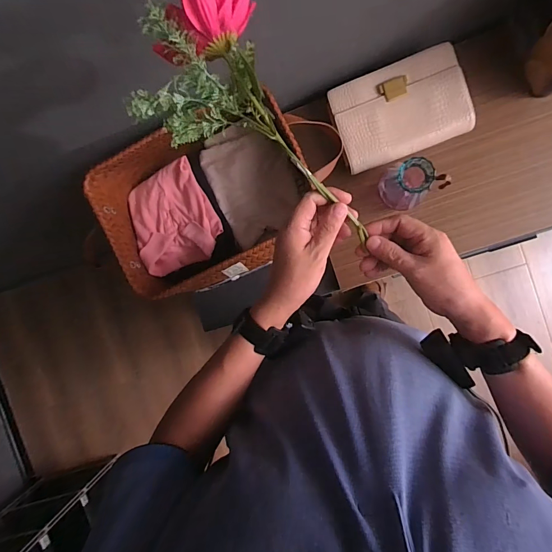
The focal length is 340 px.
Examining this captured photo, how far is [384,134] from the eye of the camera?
651 mm

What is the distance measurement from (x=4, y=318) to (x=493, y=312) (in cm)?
167.7

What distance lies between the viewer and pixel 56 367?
59.88 inches

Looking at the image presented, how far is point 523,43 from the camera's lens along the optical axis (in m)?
0.63

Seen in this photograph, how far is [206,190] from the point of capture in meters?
0.72

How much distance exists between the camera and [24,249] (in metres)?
1.22

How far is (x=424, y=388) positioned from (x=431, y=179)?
370 millimetres

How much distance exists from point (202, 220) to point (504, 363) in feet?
1.84

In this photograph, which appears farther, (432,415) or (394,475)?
(432,415)

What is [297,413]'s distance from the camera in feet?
1.07

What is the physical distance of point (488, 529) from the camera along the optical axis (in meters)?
0.21

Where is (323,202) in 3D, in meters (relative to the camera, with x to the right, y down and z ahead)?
(0.050, -0.077, 0.360)

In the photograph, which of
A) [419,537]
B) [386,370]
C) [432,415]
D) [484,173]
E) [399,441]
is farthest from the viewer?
[484,173]

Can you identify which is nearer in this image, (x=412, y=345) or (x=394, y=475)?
(x=394, y=475)

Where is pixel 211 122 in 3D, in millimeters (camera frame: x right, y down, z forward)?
(-62, -150, 332)

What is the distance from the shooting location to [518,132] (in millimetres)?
677

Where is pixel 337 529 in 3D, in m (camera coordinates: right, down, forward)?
(0.039, 0.160, 0.216)

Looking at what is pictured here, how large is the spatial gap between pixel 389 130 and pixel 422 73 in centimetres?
11.4

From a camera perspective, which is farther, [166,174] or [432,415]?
[166,174]

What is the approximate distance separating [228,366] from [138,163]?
1.712ft

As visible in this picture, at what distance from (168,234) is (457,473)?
644mm

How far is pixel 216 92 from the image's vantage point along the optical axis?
1.067ft

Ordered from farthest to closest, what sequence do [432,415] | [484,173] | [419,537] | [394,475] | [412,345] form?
[484,173]
[412,345]
[432,415]
[394,475]
[419,537]
